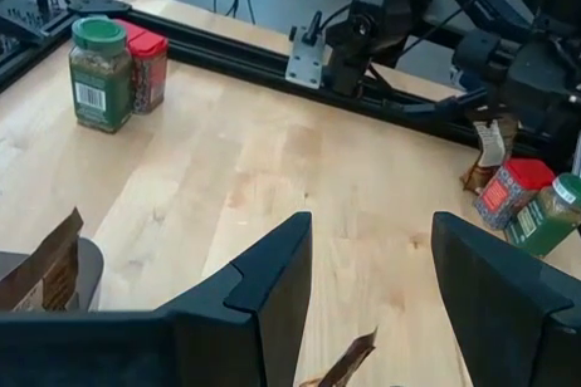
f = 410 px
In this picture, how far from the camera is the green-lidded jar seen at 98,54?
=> 369 mm
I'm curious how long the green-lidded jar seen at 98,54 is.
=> 111 mm
